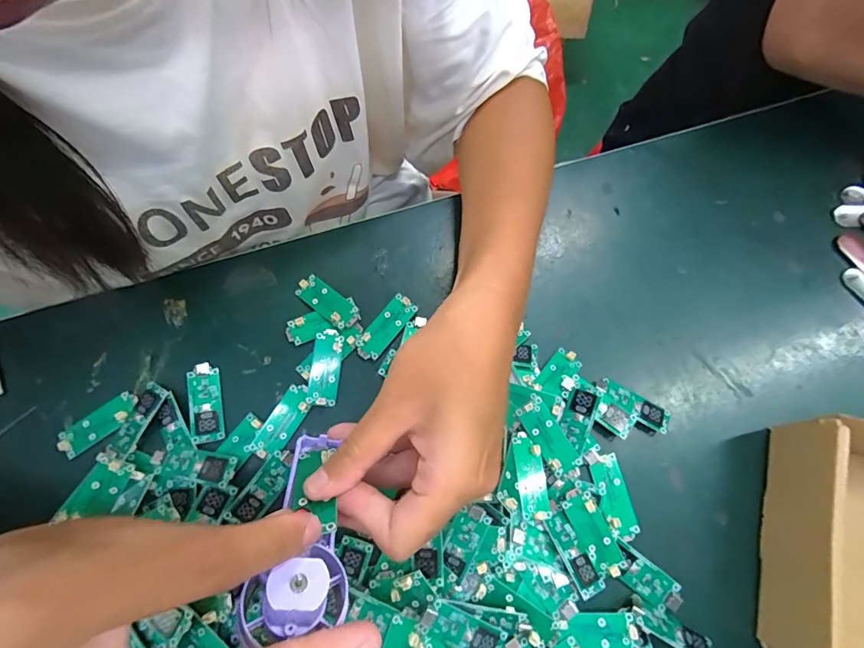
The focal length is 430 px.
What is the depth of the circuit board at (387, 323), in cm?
30.2
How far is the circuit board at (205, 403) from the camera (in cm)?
28.4
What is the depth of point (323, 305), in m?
0.303
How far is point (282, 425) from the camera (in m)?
0.280
